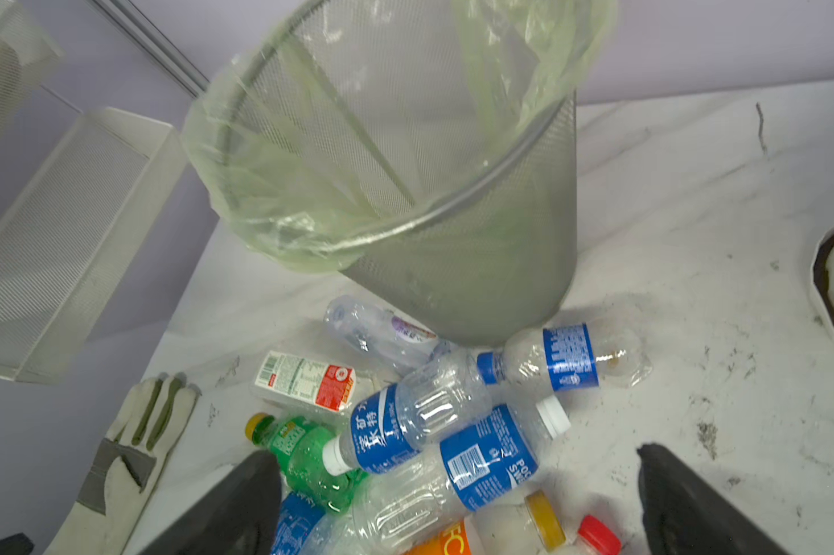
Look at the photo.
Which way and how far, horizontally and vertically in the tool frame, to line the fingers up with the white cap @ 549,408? 89 millimeters to the right; 190 millimeters down
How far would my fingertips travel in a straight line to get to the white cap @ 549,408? about 281 millimeters
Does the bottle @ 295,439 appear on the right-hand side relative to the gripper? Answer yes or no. no
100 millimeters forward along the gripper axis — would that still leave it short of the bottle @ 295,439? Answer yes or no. yes
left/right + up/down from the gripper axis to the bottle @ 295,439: 163 millimeters to the left; 262 millimeters down
